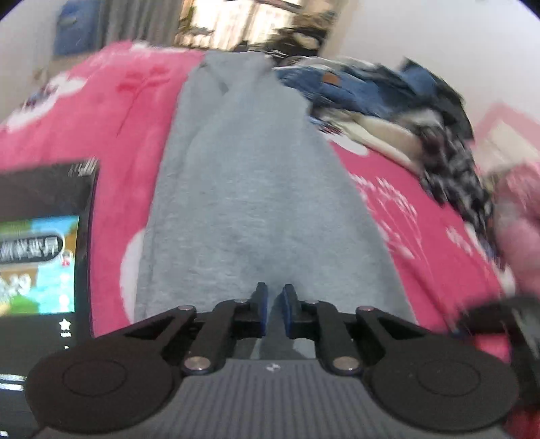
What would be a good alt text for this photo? A black gripper reaches toward grey fabric laid out on a bright pink cover, with more cloth piled behind.
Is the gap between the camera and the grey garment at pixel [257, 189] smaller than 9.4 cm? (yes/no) no
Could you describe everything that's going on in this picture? A long piece of grey fabric is spread out over a bright pink cover, with a heap of darker, blue and pale cloth items behind it on the right. A black gripper shows along the bottom edge, and a dark panel with colourful pictures on it is at the left. The background is blurry and softly lit.
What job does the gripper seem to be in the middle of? Probably handling or folding laundry
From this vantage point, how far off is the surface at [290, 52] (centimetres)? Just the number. 175.4
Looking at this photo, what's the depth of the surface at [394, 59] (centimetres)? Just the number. 141.4
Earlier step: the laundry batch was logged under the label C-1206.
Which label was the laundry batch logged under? The laundry batch was logged under the label C-1206.
